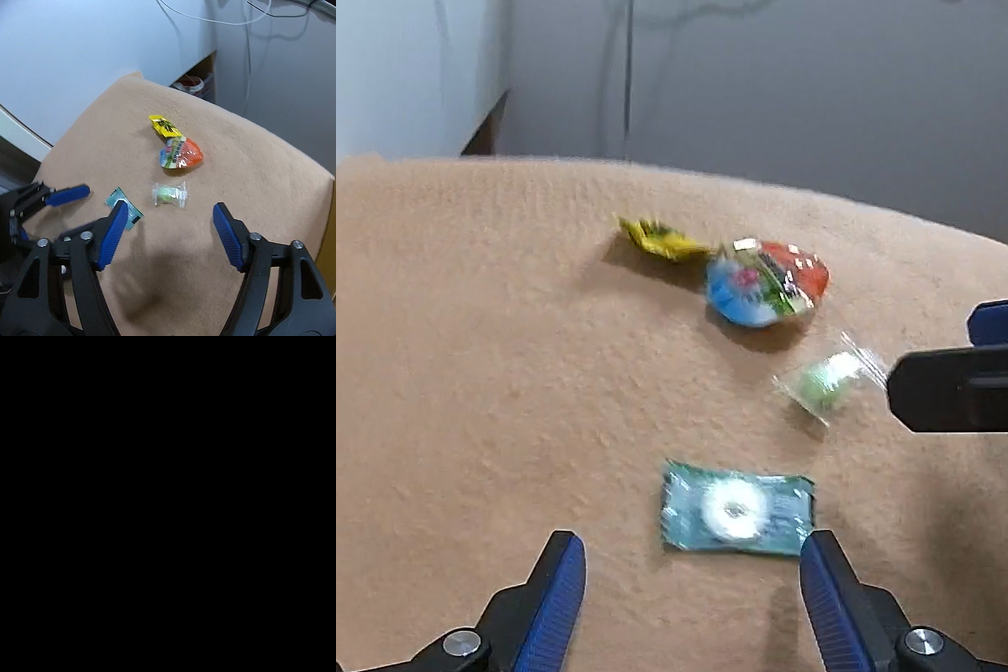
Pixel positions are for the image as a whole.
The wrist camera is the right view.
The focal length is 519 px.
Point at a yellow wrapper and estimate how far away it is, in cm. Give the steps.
Pixel: (662, 240)
Edges: (618, 220), (696, 258)
Size in pixels = sqrt((696 - 618)^2 + (258 - 220)^2) = 87 px
Actual size: about 3.3 cm
Depth = focal length * actual size / size in pixels = 519 * 3.3 / 87 = 19.7 cm
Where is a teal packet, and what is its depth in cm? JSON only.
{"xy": [737, 509], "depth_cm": 14.4}
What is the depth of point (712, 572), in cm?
13.8
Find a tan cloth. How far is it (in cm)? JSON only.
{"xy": [409, 397], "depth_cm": 14.9}
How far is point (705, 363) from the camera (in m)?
0.176
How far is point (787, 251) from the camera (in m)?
0.189
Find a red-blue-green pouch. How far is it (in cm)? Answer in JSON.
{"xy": [766, 280], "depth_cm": 17.9}
